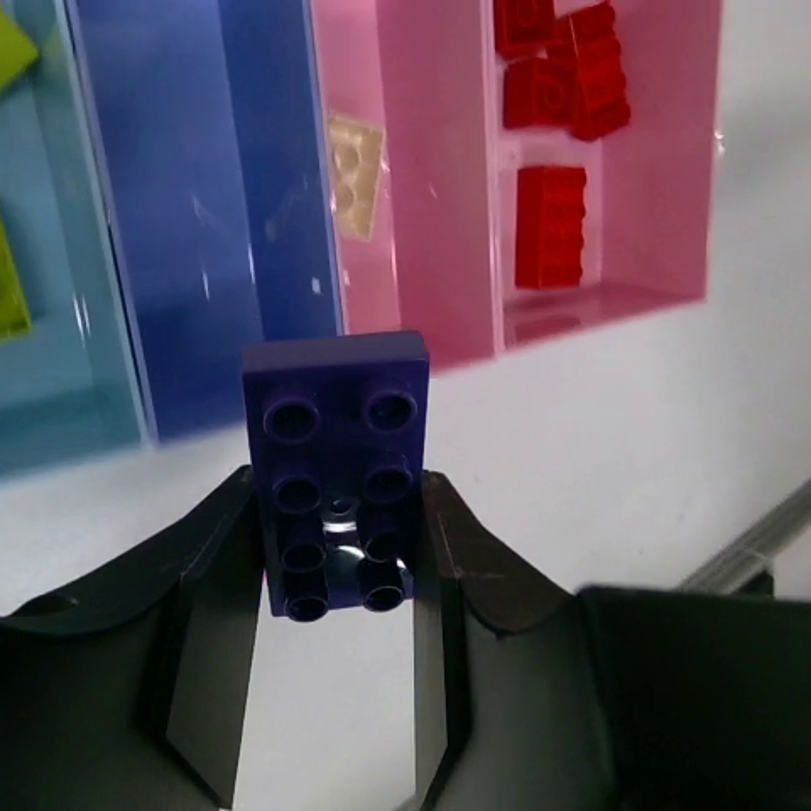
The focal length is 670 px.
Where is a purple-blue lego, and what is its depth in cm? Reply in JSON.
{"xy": [335, 404], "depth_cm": 11.2}
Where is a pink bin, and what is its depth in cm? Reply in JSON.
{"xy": [411, 68], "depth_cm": 28.3}
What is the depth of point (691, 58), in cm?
32.6
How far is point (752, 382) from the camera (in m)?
0.53
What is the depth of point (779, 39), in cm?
44.9
